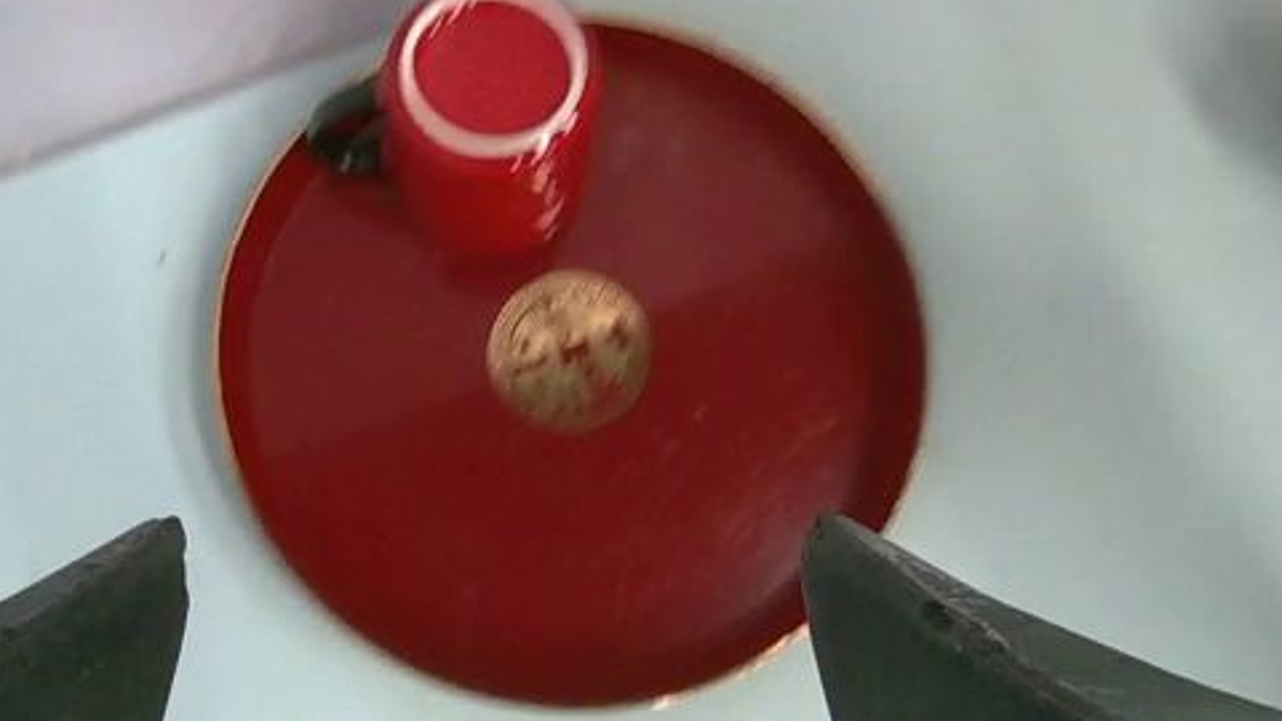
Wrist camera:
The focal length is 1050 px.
If you spun the picture half a turn, which of the gold emblem or the red mug would sit higher in the frame? Answer: The gold emblem.
If the robot collected items in top-down order as shown in the photo, which of the gold emblem or the red mug would be collected later? Answer: The gold emblem.
